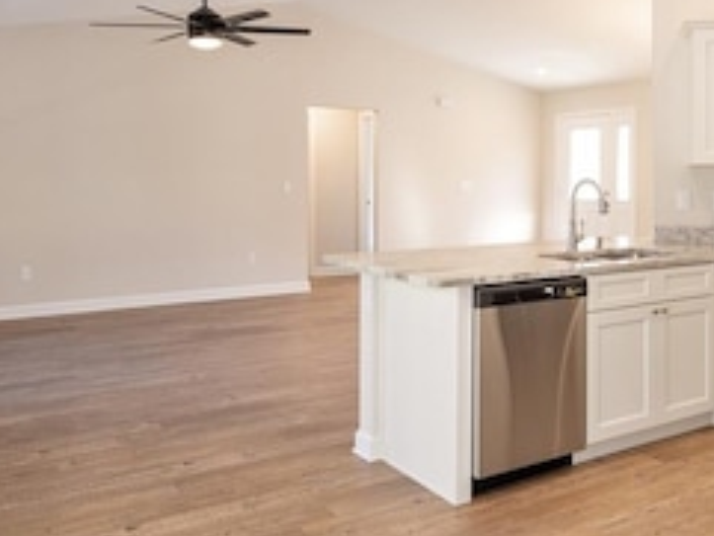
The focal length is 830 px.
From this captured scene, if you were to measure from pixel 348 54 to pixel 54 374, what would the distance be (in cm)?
512

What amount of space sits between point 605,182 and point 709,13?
6079 millimetres

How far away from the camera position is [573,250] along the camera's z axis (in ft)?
12.7

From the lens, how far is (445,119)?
33.6 feet

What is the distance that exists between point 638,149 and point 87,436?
25.6 ft

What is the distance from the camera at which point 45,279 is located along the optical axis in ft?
25.9

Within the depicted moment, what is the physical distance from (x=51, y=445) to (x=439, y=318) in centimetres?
205

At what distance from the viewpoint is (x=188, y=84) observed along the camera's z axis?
8308 mm

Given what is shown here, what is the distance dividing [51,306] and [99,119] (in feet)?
5.80

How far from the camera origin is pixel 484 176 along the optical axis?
1065 centimetres

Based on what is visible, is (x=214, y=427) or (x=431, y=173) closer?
(x=214, y=427)

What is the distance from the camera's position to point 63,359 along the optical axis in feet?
19.8

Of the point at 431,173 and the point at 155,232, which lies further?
the point at 431,173

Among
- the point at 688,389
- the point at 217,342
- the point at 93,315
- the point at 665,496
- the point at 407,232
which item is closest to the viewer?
the point at 665,496

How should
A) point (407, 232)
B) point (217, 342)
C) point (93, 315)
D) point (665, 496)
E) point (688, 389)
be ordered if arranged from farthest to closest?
point (407, 232) > point (93, 315) > point (217, 342) > point (688, 389) > point (665, 496)

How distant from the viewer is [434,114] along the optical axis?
10.1m

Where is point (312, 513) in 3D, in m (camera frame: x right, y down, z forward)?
(-0.15, 0.91, 3.23)

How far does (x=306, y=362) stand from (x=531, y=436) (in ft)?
8.57

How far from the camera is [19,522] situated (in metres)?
3.28

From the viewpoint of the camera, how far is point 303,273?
912cm

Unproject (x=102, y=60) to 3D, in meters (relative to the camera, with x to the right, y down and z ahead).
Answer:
(-2.34, -1.97, 7.90)

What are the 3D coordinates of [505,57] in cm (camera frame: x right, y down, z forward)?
(184, -259, 979)

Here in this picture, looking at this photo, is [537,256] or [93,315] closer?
[537,256]
